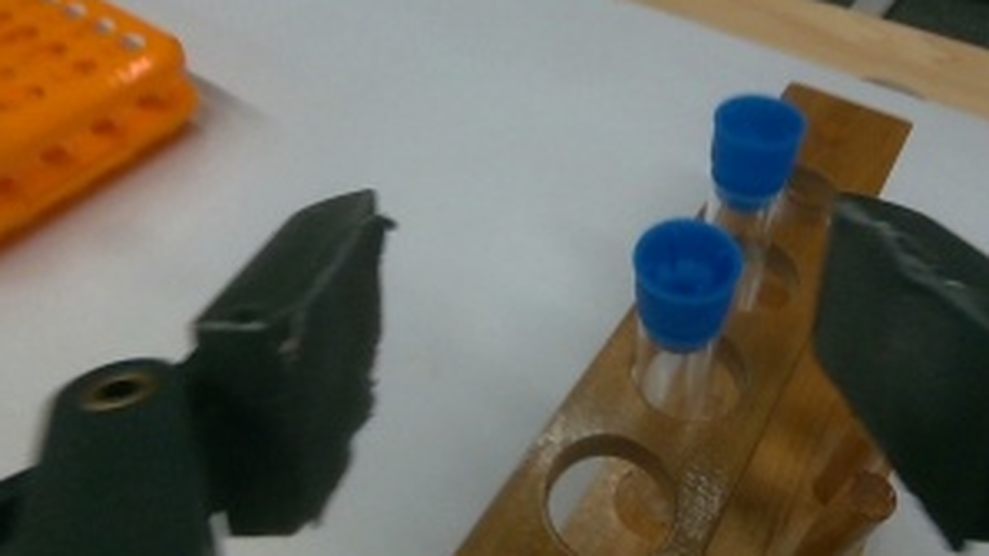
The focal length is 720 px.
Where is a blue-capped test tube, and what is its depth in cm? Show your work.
Pixel: (686, 259)
Edges: (640, 319), (726, 319)
Apparent size = 726 - 640 = 86 px
Actual size: about 1.3 cm
Depth = focal length * actual size / apparent size = 720 * 1.3 / 86 = 10.9 cm
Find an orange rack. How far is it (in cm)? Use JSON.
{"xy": [4, 84], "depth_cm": 28.3}
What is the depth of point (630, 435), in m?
0.13
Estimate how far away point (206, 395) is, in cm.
6.7
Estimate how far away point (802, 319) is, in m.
0.15
